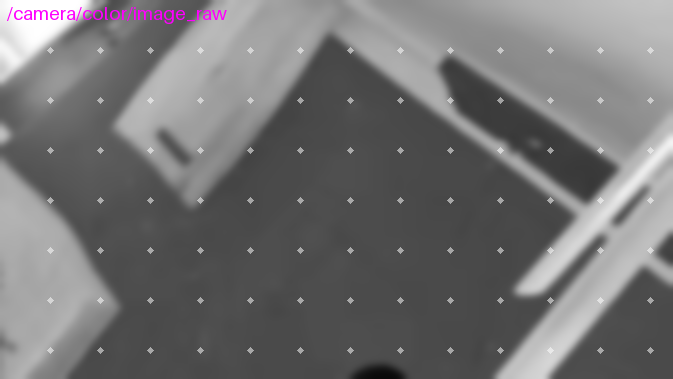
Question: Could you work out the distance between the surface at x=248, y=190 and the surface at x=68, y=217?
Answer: 310 mm

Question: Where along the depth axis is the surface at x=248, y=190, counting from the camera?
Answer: 892 mm

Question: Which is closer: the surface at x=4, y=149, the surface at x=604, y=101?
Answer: the surface at x=604, y=101

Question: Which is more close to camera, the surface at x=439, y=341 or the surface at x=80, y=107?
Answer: the surface at x=439, y=341

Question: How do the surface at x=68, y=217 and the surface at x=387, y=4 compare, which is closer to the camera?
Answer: the surface at x=387, y=4

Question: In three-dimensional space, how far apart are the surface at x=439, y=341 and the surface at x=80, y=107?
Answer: 706 mm

